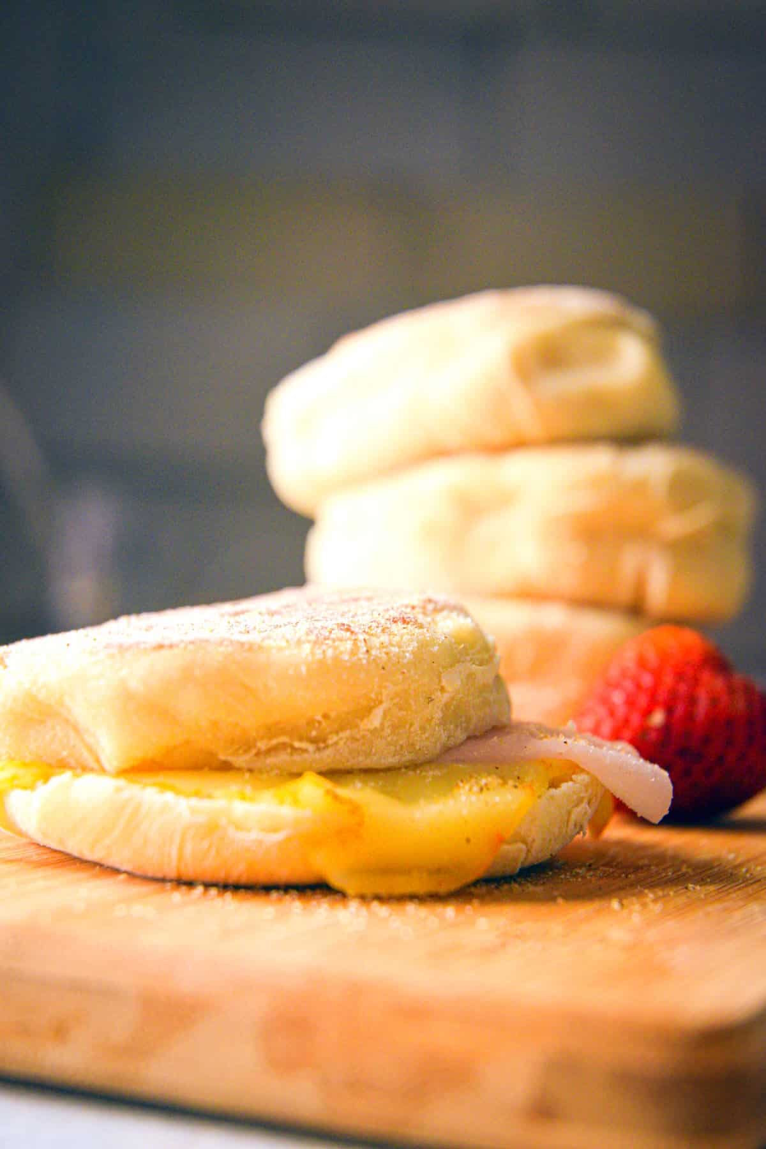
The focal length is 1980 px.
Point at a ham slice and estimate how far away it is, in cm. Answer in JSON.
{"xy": [580, 752], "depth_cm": 33.7}
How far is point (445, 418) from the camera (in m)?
0.472
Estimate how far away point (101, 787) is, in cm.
32.1
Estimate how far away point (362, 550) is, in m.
0.478
